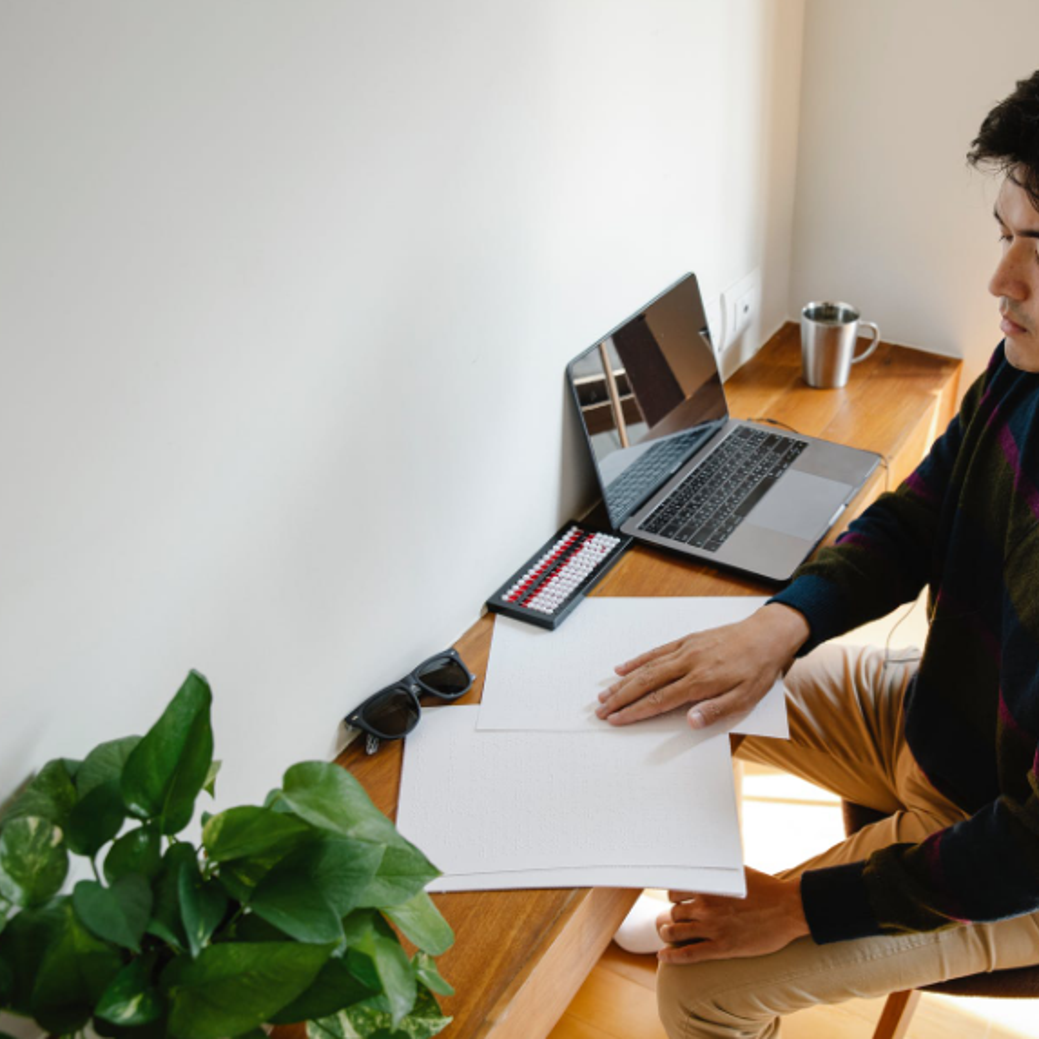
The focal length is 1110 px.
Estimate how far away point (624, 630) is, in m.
1.301
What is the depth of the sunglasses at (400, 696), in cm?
121.0
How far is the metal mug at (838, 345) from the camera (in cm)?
191.3
